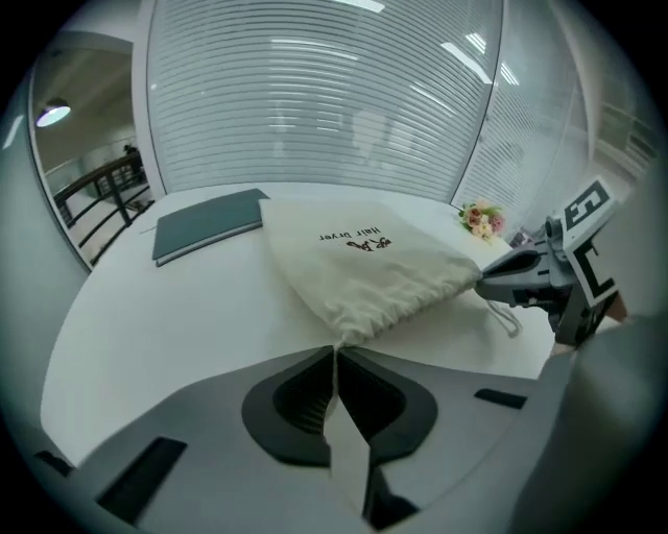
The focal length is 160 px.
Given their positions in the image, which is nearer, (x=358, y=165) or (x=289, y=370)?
(x=289, y=370)

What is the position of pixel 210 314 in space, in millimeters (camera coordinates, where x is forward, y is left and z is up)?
(123, 115, -43)

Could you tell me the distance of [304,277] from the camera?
0.157 m

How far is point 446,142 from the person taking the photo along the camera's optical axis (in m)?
0.395

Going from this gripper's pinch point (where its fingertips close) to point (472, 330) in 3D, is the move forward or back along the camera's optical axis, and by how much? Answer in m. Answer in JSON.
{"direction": "forward", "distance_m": 0.039}

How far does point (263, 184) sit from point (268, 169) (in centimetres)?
4.8

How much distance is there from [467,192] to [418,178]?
11.76 inches

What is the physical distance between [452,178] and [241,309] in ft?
2.645

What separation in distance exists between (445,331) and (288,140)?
20.52 inches

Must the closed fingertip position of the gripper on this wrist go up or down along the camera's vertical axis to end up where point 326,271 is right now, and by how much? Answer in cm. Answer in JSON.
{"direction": "up", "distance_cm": 5.1}

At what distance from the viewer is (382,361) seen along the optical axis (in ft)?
0.269

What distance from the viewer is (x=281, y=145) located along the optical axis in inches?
13.75

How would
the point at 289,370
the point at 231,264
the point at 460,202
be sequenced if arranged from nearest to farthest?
the point at 289,370
the point at 231,264
the point at 460,202

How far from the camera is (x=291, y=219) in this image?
0.229 m

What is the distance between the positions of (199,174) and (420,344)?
620mm

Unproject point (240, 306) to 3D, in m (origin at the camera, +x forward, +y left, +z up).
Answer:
(0.135, 0.088, -0.036)

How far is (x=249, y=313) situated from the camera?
13.2cm

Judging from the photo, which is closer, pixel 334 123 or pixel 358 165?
pixel 334 123

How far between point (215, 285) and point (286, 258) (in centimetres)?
8.5

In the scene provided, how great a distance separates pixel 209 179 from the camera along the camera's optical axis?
0.352m

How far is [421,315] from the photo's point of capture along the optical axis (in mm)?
158

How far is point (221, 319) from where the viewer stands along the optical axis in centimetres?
12.2

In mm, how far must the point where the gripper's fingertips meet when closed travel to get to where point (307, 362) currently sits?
36

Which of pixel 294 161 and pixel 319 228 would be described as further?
pixel 294 161

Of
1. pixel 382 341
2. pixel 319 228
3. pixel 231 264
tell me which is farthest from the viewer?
pixel 319 228

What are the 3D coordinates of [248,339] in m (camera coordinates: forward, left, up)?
(0.116, 0.070, -0.059)

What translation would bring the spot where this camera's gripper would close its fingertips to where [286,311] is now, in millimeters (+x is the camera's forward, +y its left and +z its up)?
(30, 51, 14)
